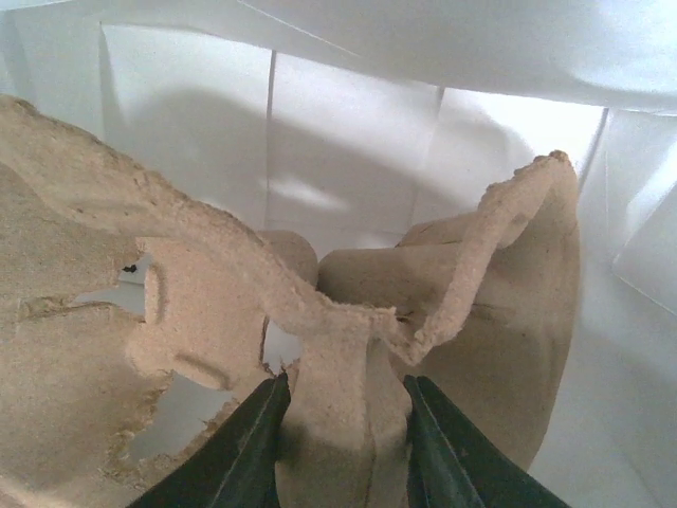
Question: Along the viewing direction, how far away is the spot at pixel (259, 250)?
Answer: Roughly 8.2 cm.

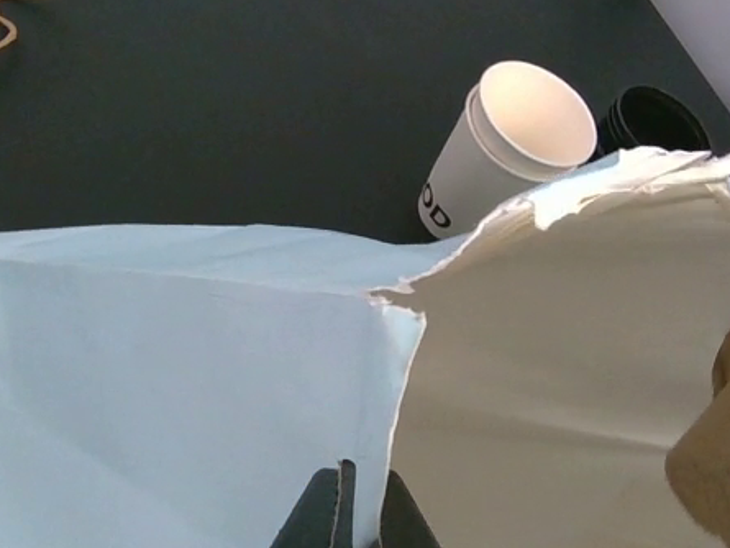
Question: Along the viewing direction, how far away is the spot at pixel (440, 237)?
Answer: Roughly 50.2 cm.

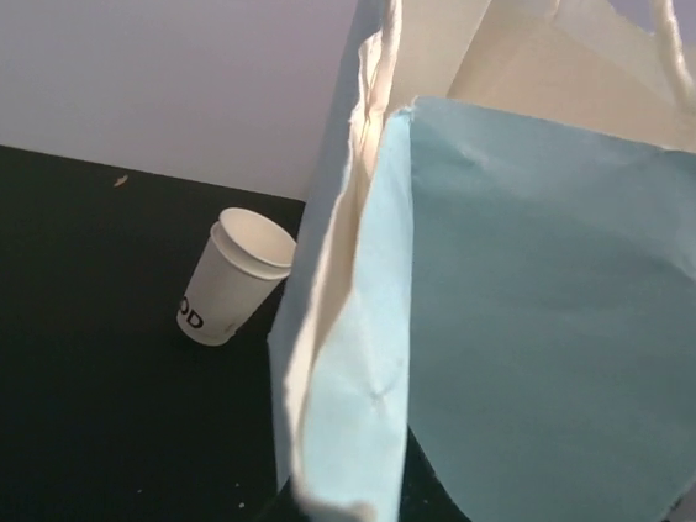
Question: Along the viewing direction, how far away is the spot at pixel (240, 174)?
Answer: Roughly 86.5 cm.

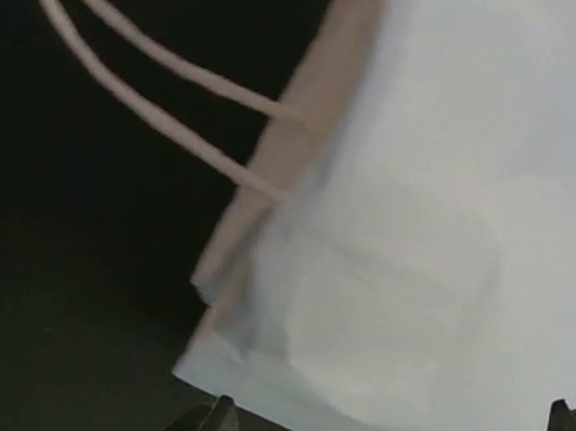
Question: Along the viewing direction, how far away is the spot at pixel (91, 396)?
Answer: Roughly 21.1 cm.

